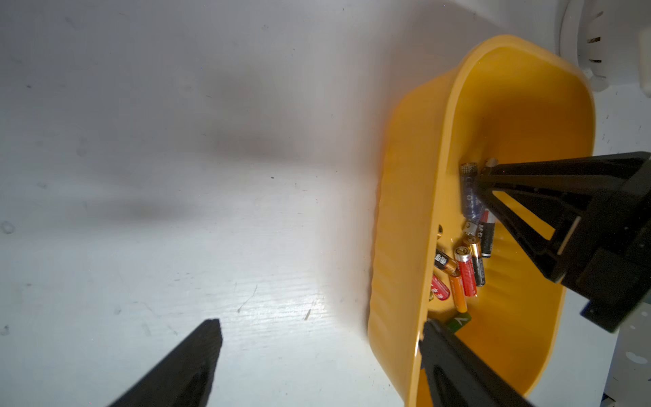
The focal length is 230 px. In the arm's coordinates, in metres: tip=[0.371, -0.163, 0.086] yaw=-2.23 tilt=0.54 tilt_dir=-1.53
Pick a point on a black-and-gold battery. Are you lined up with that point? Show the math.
Black-and-gold battery: pixel (471, 242)
Where the gripper would land: (281, 264)
Offset right in the picture ≈ 0.183 m
Offset up in the picture ≈ -0.005 m, ignoring height (the point only appears above the landing spot because of the viewpoint)
Picture right, in the arm's axes = (cos(yaw), sin(yaw)) = (cos(-2.23), sin(-2.23)) = (-0.612, -0.790)
Picture up, in the arm's axes = (-sin(yaw), cos(yaw)) = (0.790, -0.612)
Move = offset right · picture right + offset up · picture up = 0.183 · (-0.612, -0.790) + (-0.005) · (0.790, -0.612) = (-0.116, -0.142) m
Target = tip + move = (0.371, -0.163) + (-0.116, -0.142) = (0.255, -0.305) m
Distance to move = √((-0.116)² + (-0.142)²) = 0.183 m
Lined up (within 0.02 m)? 0.183 ≥ 0.02, so no
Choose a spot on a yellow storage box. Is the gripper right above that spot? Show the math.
Yellow storage box: pixel (509, 108)
Where the gripper would land: (281, 264)
Offset right in the picture ≈ 0.200 m
Offset up in the picture ≈ 0.111 m
Picture right, in the arm's axes = (cos(yaw), sin(yaw)) = (cos(-2.23), sin(-2.23)) = (-0.612, -0.790)
Picture up, in the arm's axes = (-sin(yaw), cos(yaw)) = (0.790, -0.612)
Move = offset right · picture right + offset up · picture up = 0.200 · (-0.612, -0.790) + 0.111 · (0.790, -0.612) = (-0.035, -0.226) m
Target = tip + move = (0.371, -0.163) + (-0.035, -0.226) = (0.336, -0.389) m
Distance to move = √((-0.035)² + (-0.226)²) = 0.229 m
Lined up (within 0.02 m)? 0.229 ≥ 0.02, so no
